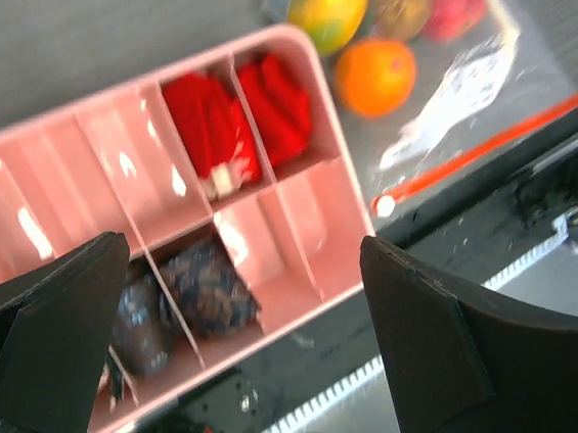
What's the lateral misalignment of the small white slider at [386, 204] relative to the jaws? Give it in cm.
Answer:
right by 15.9 cm
